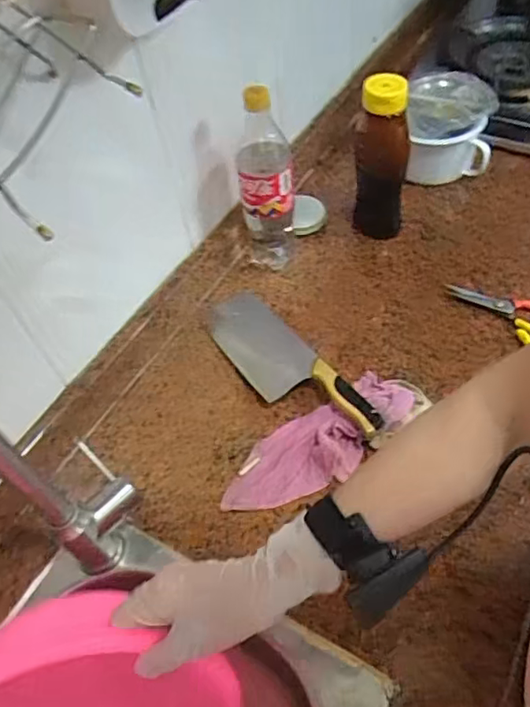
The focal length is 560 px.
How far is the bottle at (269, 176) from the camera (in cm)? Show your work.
Endpoints: (260, 84), (270, 268)
Real span ≈ 23.7 cm
Span in the image = sqrt((270 - 260)^2 + (268 - 84)^2) = 184 px
Depth = focal length * real span / span in the image = 560 * 23.7 / 184 = 72.1 cm
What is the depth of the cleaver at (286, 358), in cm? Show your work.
Endpoints: (223, 300), (371, 441)
Real span ≈ 25.1 cm
Span in the image = sqrt((371 - 223)^2 + (441 - 300)^2) = 204 px
Depth = focal length * real span / span in the image = 560 * 25.1 / 204 = 68.9 cm
